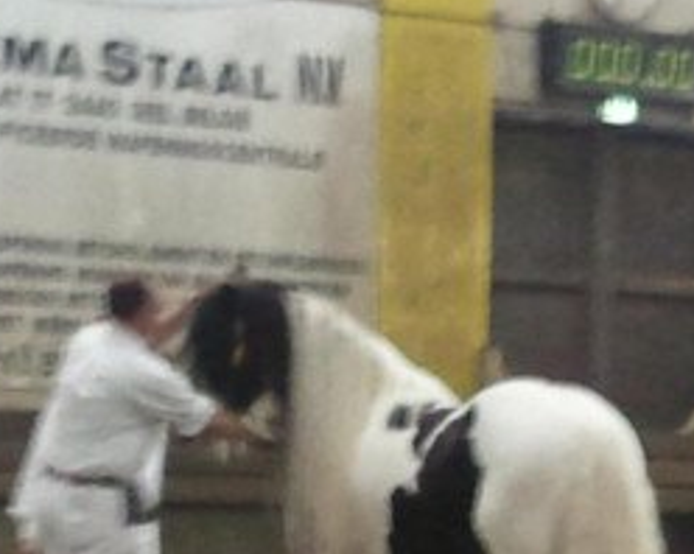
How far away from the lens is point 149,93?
1991 cm

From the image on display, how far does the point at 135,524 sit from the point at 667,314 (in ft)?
42.0

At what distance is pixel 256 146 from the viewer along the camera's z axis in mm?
20416

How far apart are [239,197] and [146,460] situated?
996cm

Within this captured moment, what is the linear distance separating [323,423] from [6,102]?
9.29 meters

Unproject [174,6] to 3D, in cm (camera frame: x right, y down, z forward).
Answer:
(-111, -175, 2006)

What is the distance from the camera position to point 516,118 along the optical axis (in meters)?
22.0

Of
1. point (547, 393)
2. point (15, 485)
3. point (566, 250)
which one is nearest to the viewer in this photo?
point (547, 393)

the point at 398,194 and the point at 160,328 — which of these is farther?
the point at 398,194

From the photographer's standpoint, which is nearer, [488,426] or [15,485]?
[488,426]

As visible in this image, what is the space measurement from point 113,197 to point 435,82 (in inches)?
110

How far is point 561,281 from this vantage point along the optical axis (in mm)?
22359

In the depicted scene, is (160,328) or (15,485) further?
(15,485)

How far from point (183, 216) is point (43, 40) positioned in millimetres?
1512

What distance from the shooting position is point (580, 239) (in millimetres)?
22469

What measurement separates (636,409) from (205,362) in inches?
495

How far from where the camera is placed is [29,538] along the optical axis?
10.4m

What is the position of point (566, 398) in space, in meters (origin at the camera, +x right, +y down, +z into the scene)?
(0.69, 0.38, 9.67)

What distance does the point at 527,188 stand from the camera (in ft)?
72.8

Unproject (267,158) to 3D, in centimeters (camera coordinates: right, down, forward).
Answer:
(-53, -79, 2046)

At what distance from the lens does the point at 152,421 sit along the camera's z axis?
407 inches

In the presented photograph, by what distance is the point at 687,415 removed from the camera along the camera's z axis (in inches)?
906

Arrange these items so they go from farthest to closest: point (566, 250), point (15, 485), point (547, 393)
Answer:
point (566, 250)
point (15, 485)
point (547, 393)
